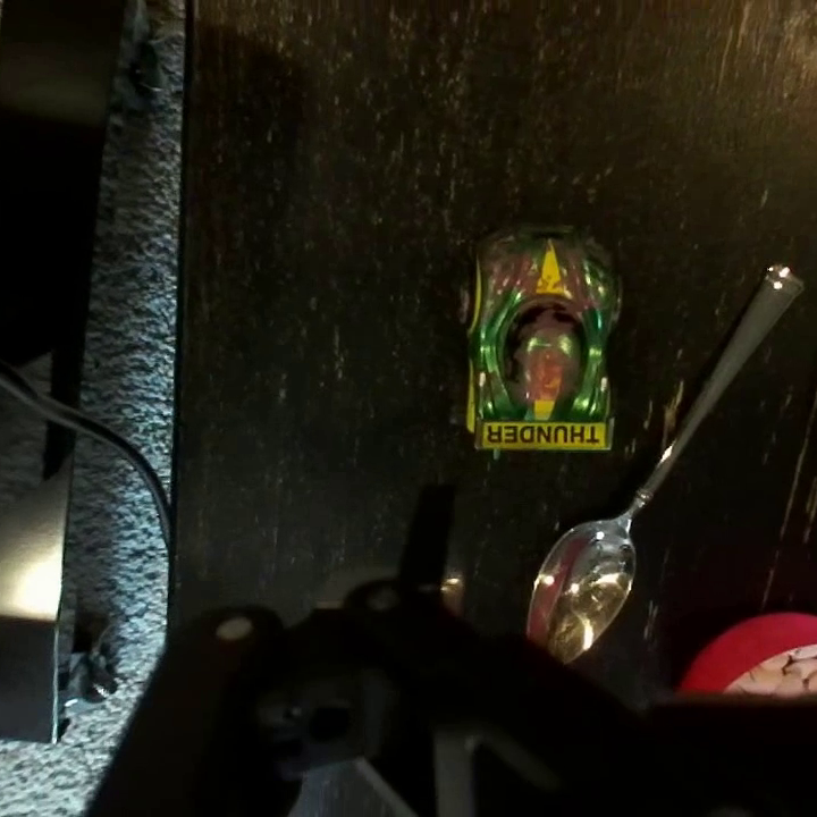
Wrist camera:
> Suppose the toy car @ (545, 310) leans over sideways onto the metal handle. Which side of the toy car should be propped, right or left, camera's view?
Right.
> To carry the metal handle over to the toy car, should the arm head toward the left side of the frame?
Yes.
